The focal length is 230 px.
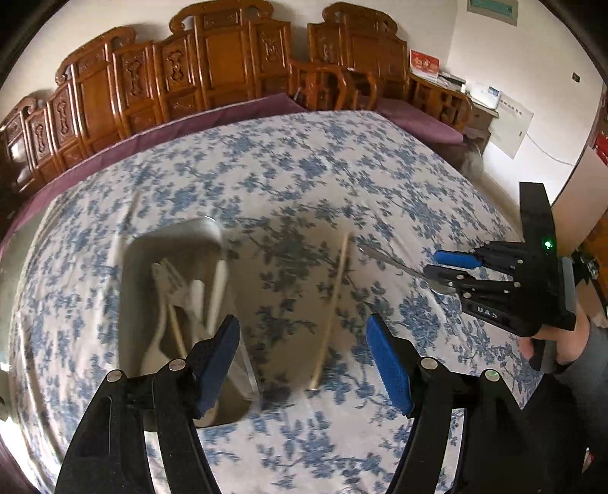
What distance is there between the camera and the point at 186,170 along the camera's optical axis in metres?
0.394

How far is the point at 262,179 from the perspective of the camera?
373 mm

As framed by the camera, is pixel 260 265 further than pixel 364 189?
No

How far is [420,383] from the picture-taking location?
0.068m

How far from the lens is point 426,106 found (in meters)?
1.068

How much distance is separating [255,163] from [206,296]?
27.5cm

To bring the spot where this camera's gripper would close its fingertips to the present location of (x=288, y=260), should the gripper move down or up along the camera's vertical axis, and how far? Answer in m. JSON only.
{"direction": "up", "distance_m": 0.033}

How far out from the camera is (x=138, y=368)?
0.545ft

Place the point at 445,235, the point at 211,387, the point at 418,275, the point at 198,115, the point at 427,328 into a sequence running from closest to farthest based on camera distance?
the point at 211,387 < the point at 427,328 < the point at 418,275 < the point at 445,235 < the point at 198,115

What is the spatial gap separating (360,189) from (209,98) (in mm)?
1032

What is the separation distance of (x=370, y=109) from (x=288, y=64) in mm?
586

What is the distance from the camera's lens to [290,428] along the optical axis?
17.1 centimetres

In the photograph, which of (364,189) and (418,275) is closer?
(418,275)

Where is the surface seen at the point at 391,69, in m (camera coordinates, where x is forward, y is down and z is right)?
(1.055, -1.218, 0.564)

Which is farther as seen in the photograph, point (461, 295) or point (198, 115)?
point (198, 115)

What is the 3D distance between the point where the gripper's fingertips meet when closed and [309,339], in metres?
0.104

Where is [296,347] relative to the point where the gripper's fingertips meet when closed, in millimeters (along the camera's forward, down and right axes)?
(88, 53, -7)

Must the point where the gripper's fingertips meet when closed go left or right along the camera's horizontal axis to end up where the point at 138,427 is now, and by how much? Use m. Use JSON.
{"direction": "left", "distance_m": 0.058}

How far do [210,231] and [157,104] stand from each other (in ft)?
3.611

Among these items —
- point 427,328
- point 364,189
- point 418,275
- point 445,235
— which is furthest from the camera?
point 364,189

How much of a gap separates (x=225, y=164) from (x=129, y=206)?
0.200 m

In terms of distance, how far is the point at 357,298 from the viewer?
9.98 inches

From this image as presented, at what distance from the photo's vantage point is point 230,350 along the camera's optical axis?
0.098 metres

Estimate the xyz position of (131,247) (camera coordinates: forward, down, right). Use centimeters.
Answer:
(21.5, -1.3, -19.8)

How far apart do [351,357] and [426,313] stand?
0.106 meters

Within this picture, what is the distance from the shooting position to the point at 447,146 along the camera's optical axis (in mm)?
909

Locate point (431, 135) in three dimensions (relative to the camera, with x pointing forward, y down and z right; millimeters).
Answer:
(839, -557, 579)
